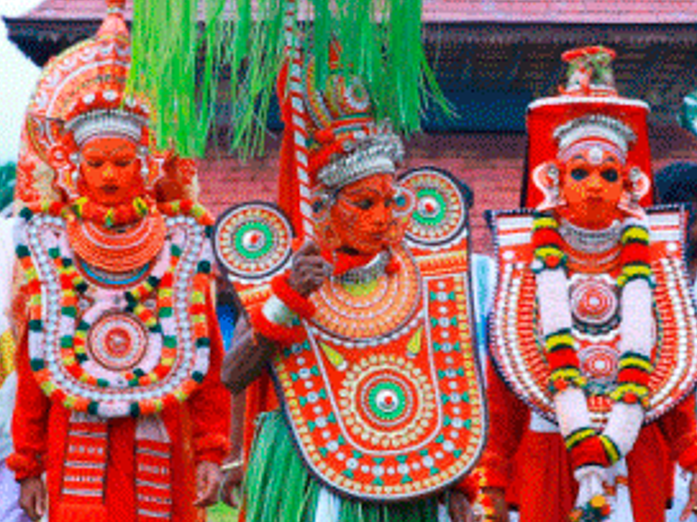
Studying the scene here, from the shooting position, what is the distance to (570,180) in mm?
5437

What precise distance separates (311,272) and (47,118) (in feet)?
5.06

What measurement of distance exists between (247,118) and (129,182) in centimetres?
118

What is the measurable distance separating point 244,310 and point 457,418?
678 millimetres

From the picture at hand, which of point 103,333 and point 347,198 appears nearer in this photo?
point 347,198

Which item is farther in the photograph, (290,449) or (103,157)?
(103,157)

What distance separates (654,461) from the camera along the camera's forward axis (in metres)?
5.45

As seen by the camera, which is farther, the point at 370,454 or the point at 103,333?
the point at 103,333

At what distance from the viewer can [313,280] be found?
4.73 metres

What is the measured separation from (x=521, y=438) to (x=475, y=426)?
770 millimetres

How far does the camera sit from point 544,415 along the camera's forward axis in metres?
5.43

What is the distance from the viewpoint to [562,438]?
17.7 ft

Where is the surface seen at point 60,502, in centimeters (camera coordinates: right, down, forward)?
(-96, 81, 568)

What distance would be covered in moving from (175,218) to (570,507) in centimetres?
171

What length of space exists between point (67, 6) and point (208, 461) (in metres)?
11.6

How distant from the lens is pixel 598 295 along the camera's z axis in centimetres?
540

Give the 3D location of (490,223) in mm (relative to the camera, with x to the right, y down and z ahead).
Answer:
(470, -122, 5592)

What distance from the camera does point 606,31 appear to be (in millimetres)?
16182

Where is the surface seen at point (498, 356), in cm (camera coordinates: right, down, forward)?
(48, 31, 542)

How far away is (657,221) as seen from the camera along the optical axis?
18.3 ft

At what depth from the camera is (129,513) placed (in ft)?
18.7
